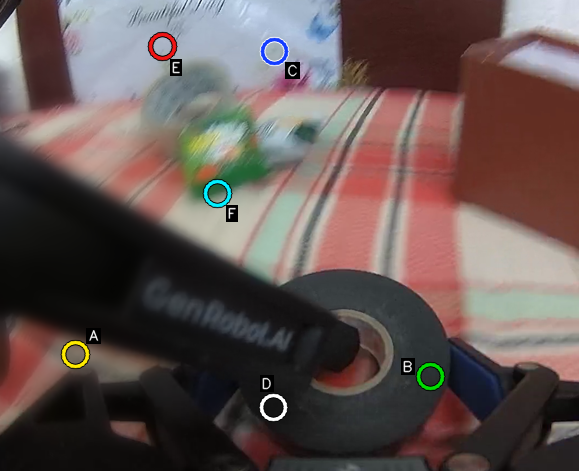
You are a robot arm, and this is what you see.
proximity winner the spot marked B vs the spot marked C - the spot marked B
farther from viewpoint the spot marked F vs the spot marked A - the spot marked F
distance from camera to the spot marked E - 535 mm
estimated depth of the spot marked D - 111 mm
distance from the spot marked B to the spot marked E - 581 mm
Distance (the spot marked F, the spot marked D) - 203 mm
